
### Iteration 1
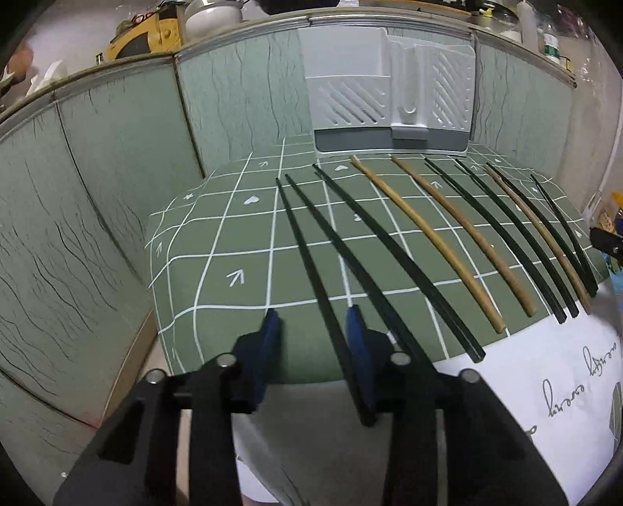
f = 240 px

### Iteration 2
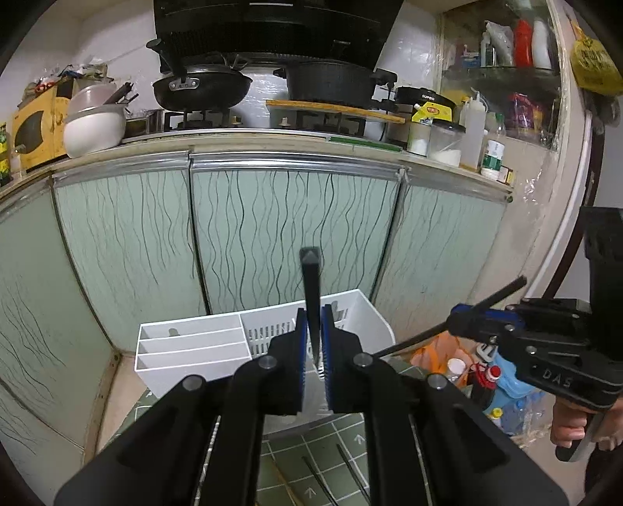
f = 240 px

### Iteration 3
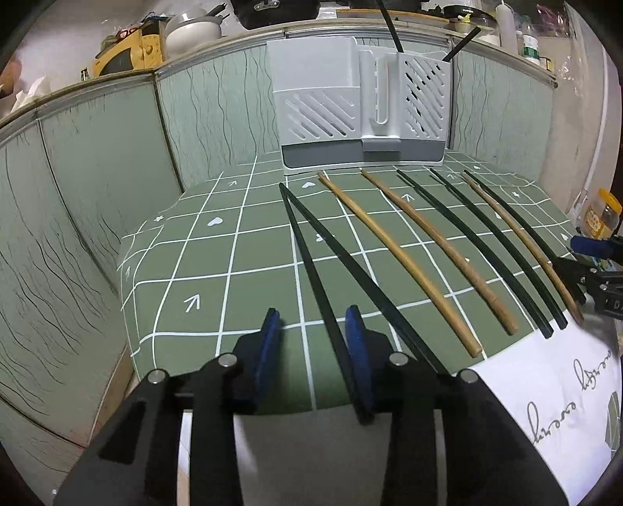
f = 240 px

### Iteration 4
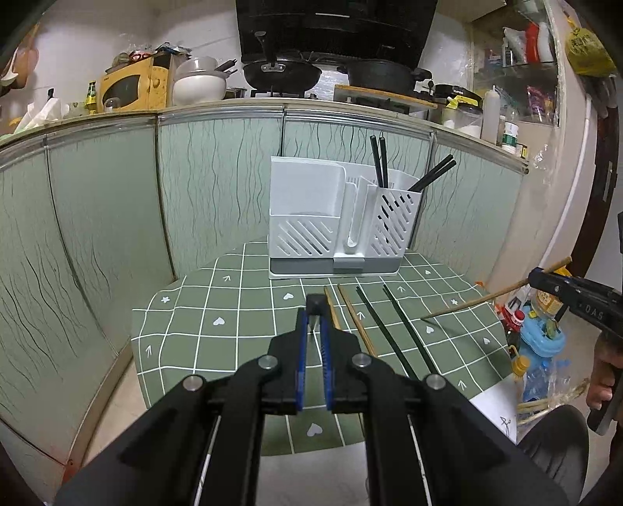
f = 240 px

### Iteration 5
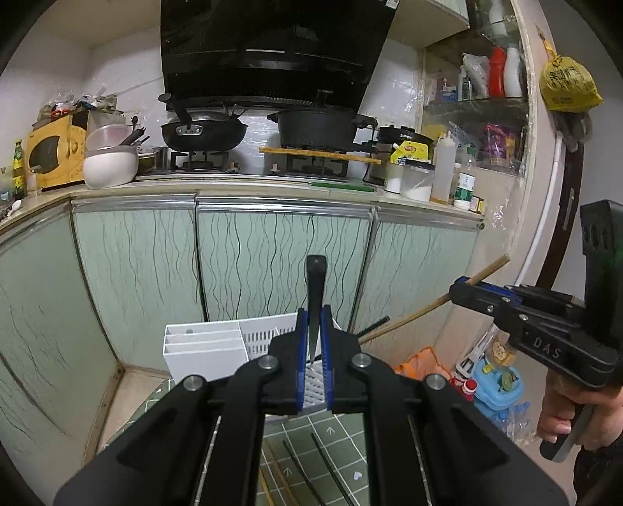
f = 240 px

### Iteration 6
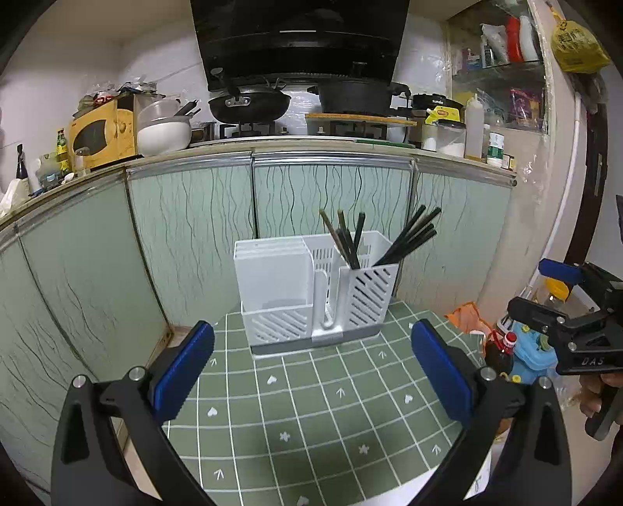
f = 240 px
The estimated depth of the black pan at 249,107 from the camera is 682 millimeters.
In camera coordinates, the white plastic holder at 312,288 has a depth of 336 millimeters.
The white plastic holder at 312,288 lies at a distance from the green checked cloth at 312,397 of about 166 millimeters.
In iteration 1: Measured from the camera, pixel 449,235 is 167 millimeters away.
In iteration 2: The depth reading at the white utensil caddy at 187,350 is 168 millimeters.
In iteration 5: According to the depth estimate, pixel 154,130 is 851 millimeters from the camera.
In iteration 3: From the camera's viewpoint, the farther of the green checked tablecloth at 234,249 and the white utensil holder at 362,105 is the white utensil holder.
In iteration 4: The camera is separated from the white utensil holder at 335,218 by 349 millimeters.
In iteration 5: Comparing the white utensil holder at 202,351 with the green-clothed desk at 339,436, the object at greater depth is the green-clothed desk.
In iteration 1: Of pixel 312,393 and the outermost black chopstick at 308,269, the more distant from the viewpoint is the outermost black chopstick at 308,269.
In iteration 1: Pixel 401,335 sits 117 millimeters from the camera.
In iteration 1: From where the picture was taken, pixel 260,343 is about 91 millimeters away.
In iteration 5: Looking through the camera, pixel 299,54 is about 685 millimeters away.
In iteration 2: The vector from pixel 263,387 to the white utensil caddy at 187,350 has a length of 134 millimeters.
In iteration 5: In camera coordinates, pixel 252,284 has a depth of 632 millimeters.
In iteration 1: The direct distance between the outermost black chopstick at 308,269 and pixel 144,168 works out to 642 millimeters.
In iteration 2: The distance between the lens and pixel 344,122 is 697 millimeters.
